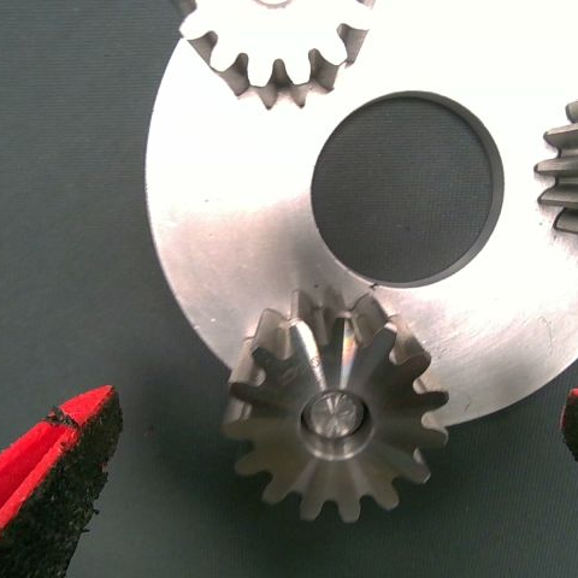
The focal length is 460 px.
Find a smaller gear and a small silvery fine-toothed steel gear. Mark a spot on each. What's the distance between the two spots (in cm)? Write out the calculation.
Smaller gear: at (270, 47), depth ~ 9.3 cm
Small silvery fine-toothed steel gear: at (332, 406), depth ~ 10.6 cm
Difference in the image plane ~ 7.7 cm
Depth difference = 10.6 - 9.3 = 1.3 cm
Distance = sqrt(difference in the image plane**2 + depth difference**2) = sqrt(7.7**2 + 1.3**2) = 7.8 cm
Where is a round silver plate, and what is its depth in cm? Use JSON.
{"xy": [503, 322], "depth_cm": 13.2}
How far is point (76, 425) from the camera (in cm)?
8.1
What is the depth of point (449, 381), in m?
0.14
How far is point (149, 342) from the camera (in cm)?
14.0
